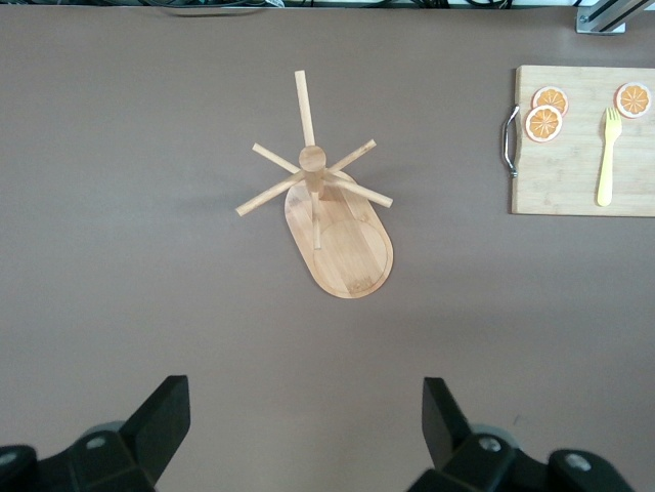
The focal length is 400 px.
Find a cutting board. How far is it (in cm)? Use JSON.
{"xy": [556, 183], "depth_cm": 64.0}
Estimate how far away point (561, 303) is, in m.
0.67
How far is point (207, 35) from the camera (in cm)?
62.8
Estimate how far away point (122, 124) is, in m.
0.63
